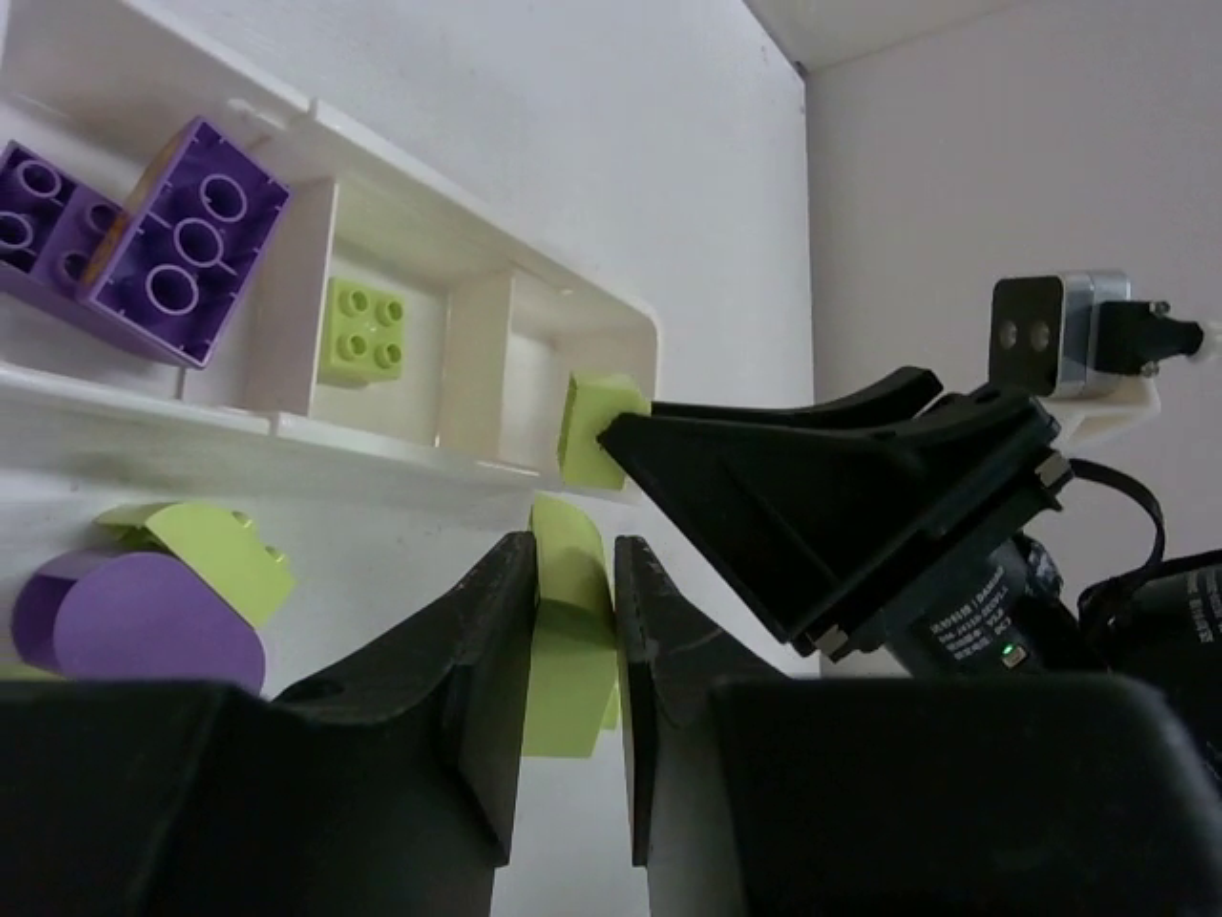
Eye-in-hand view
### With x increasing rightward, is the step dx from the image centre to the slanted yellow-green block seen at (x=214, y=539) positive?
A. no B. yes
A

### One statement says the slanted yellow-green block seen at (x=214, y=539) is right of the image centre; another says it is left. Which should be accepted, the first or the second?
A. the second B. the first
A

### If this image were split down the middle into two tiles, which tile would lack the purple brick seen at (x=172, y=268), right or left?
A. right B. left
A

